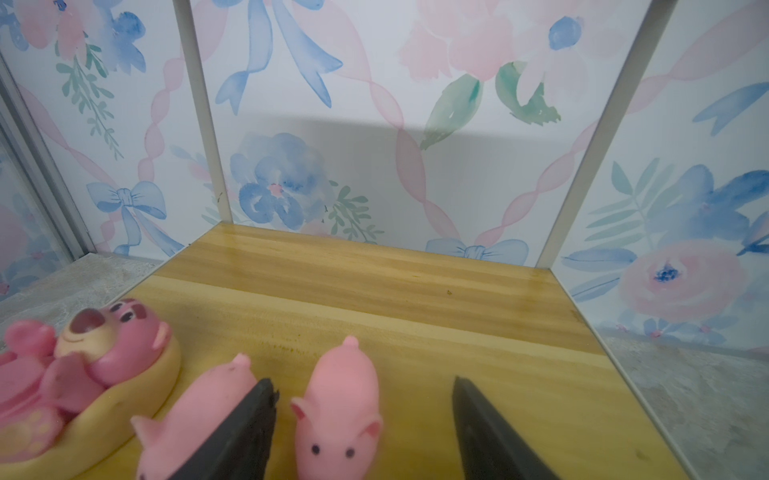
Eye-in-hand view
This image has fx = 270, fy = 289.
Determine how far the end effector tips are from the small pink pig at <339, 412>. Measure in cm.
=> 1.2 cm
